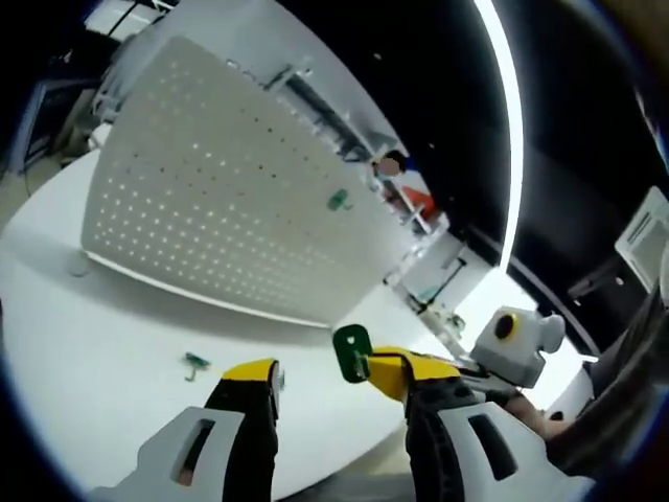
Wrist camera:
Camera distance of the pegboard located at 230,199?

1.0 ft

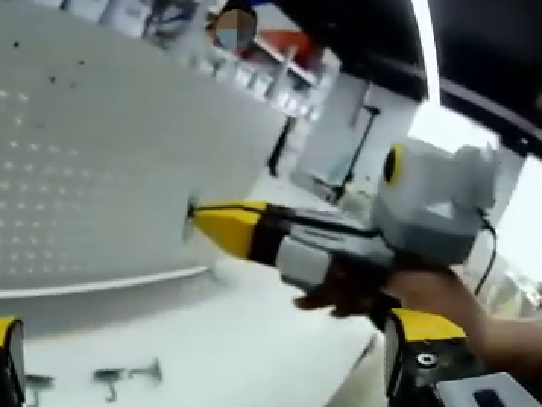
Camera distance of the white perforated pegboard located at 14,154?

0.8 ft

